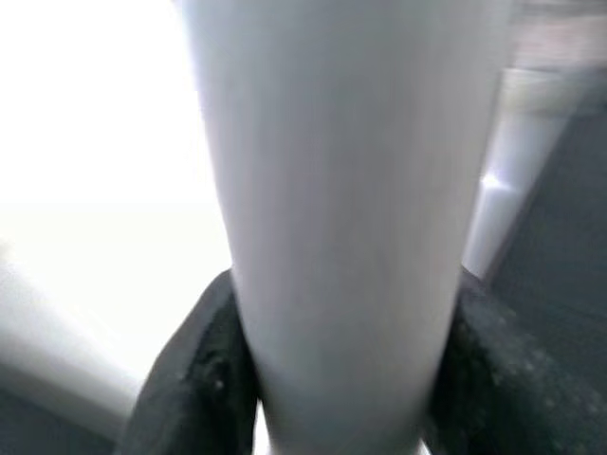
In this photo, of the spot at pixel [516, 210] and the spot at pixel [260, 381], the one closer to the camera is the spot at pixel [260, 381].
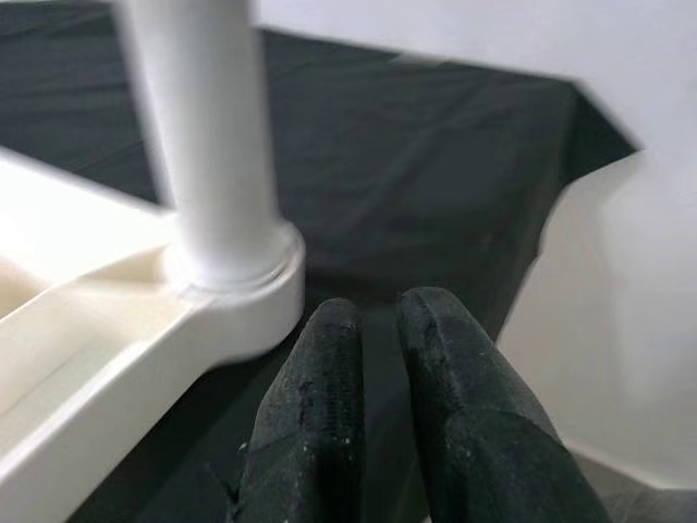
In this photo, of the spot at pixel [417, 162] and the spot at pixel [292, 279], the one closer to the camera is the spot at pixel [292, 279].
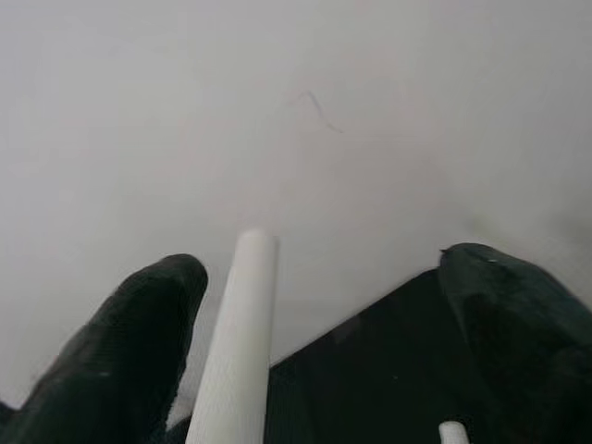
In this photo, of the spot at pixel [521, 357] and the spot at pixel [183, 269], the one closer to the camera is the spot at pixel [521, 357].
